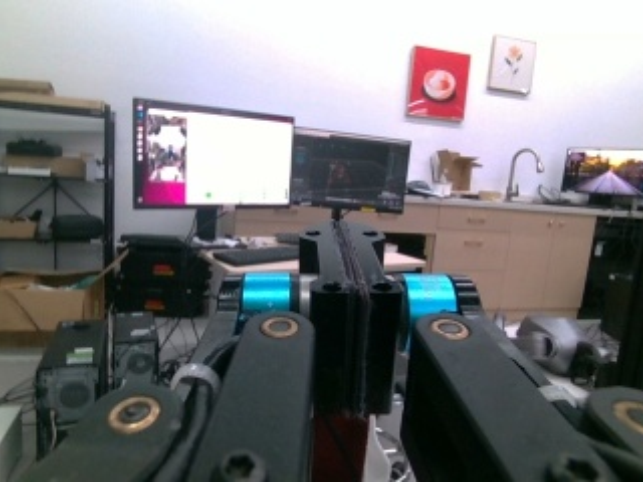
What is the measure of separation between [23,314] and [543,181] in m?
3.72

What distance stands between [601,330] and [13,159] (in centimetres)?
394.6

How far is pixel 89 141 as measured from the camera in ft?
8.77

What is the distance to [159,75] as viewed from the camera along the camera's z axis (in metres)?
2.68

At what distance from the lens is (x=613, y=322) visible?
293.9 centimetres

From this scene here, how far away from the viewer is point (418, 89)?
10.576 feet

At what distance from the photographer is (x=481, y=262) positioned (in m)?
2.98

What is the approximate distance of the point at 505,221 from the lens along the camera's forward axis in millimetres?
3000

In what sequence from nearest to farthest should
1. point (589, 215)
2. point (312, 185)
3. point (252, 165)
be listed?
point (252, 165), point (312, 185), point (589, 215)

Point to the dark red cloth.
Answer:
(338,448)

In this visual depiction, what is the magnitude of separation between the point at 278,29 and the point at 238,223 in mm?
1371

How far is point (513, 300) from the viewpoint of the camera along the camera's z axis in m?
3.14

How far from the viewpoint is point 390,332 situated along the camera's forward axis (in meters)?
0.09

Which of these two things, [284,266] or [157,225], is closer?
[284,266]

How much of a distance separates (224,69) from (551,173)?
8.901 ft

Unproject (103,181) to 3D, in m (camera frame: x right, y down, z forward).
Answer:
(-1.319, -0.358, 2.558)

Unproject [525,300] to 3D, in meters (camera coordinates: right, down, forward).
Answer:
(1.442, 0.421, 3.176)

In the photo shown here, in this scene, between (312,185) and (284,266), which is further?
(312,185)
